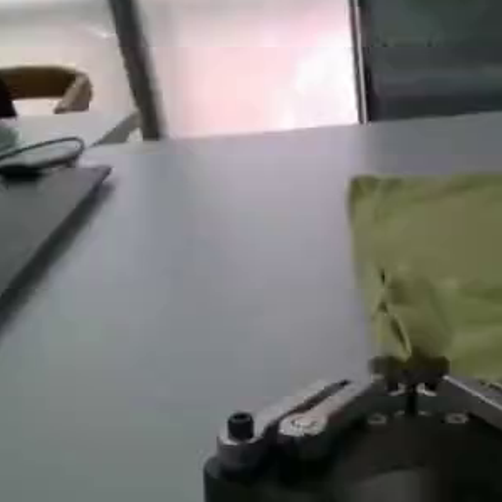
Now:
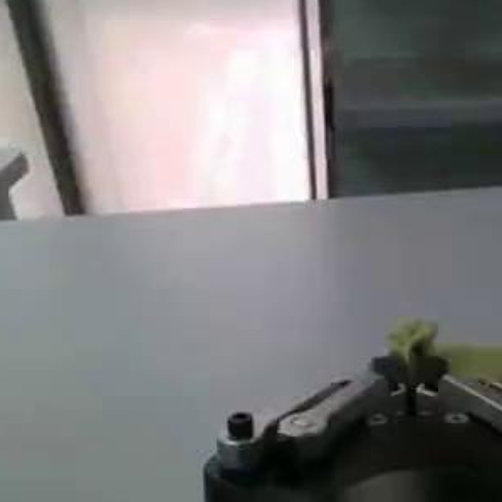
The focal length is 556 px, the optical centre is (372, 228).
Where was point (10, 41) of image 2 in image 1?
[114, 44]
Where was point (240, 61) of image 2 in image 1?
[301, 52]
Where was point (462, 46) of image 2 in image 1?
[495, 28]
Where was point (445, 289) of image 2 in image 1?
[417, 163]
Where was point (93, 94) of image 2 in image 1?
[179, 87]
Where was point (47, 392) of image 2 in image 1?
[171, 207]
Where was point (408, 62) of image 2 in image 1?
[445, 45]
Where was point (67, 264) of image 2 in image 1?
[176, 160]
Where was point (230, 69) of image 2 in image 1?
[293, 60]
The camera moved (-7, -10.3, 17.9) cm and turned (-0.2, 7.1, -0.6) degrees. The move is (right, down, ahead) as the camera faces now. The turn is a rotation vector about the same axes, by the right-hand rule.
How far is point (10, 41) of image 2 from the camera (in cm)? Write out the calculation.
Match in image 1: (114, 44)
Lens distortion: small
Corrected for the turn = (114, 44) rotated by (0.2, -7.1, 0.6) degrees = (26, 26)
Parallax in x = 26 − 10 = 16 px
Pixels from centre = 26 − 372 = -346 px
Depth = (focal length × move right − pixels from centre × move ahead) / parallax = (556 × (-7) − (-346) × 17.9) / 16 = (-3892 − (-6193.4)) / 16 = 2301.4 / 16 = 143.8 cm
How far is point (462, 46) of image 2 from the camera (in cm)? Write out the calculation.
Match in image 1: (495, 28)
Lens distortion: small
Corrected for the turn = (495, 28) rotated by (0.2, -7.1, 0.6) degrees = (426, 31)
Parallax in x = 426 − 462 = -36 px
Pixels from centre = 426 − 372 = 54 px
Depth = (focal length × move right − pixels from centre × move ahead) / parallax = (556 × (-7) − 54 × 17.9) / (-36) = (-3892 − 966.6) / (-36) = -4858.6 / (-36) = 135.0 cm
